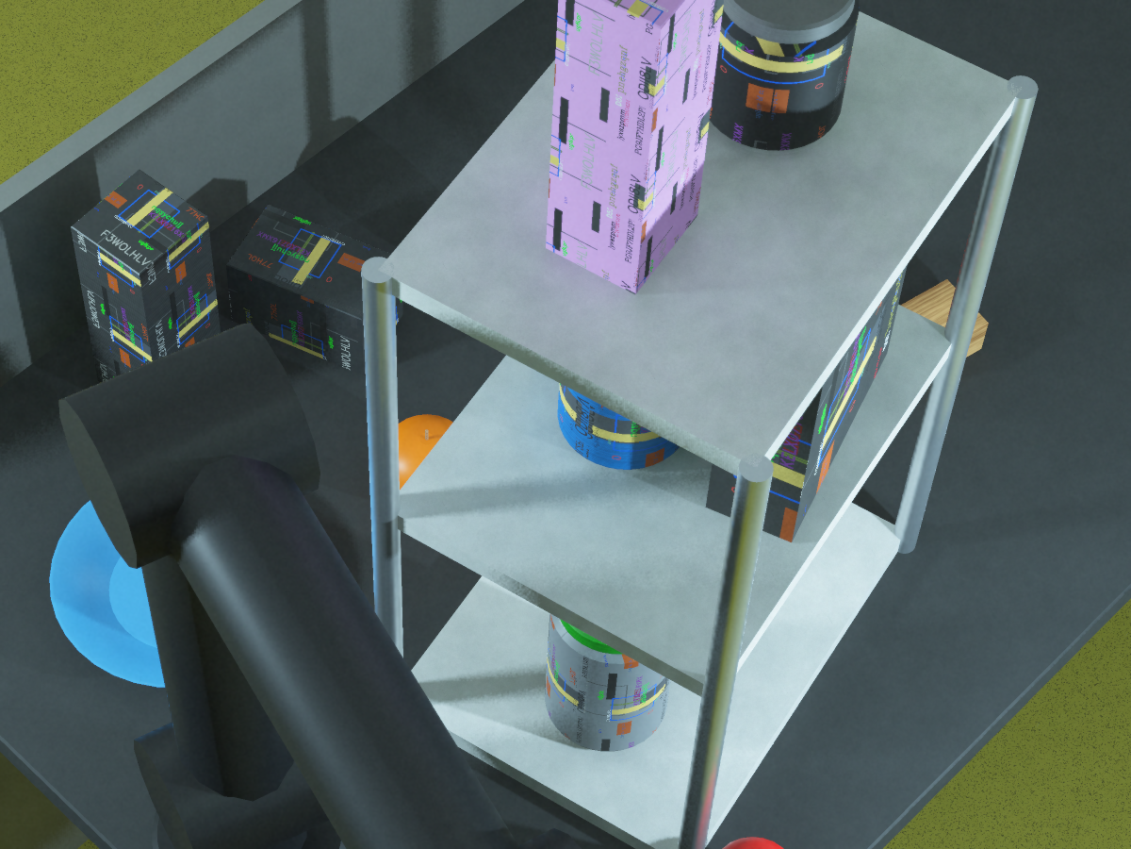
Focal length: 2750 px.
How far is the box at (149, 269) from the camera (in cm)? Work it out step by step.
Actual span: about 10.0 cm
Edge pixels: (80, 282), (211, 259)
Span in the image = sqrt((211 - 80)^2 + (282 - 259)^2) = 133 px
Depth = focal length * actual span / span in the image = 2750 * 10.0 / 133 = 206.8 cm
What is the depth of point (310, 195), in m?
2.28
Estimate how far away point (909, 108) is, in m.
1.66
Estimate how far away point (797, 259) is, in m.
1.60
